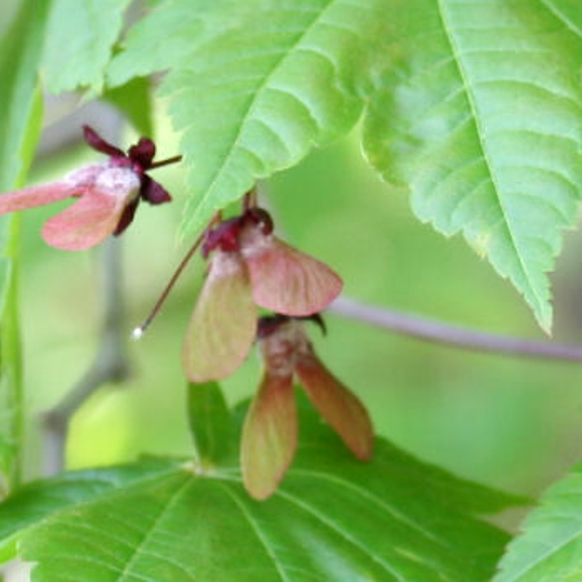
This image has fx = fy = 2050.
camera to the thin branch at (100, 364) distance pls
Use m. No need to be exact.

0.30

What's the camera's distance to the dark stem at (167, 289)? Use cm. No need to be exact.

19

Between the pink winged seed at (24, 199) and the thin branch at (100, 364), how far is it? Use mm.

107

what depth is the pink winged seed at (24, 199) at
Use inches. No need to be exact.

8

